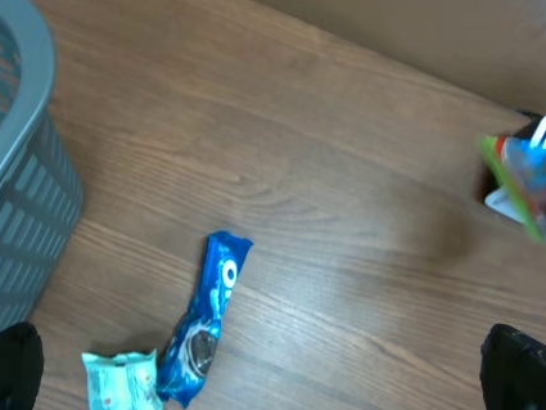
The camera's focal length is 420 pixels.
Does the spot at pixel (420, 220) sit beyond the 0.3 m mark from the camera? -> yes
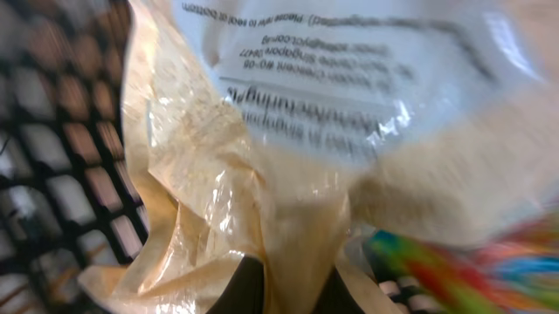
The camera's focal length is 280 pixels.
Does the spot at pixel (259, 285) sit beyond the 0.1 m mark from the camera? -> no
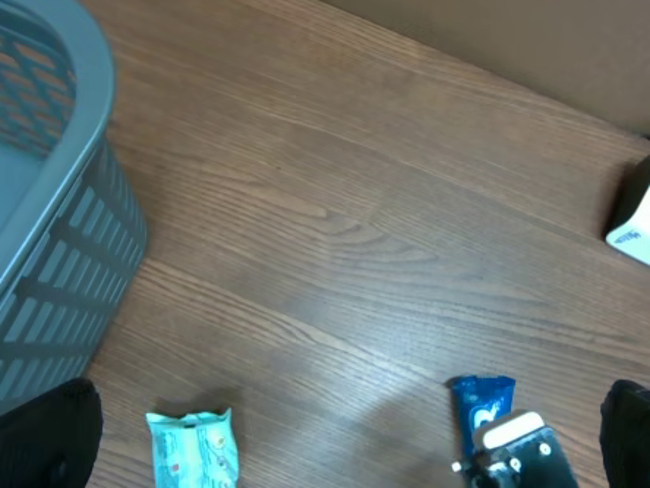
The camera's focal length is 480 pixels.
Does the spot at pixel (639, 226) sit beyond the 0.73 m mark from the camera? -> no
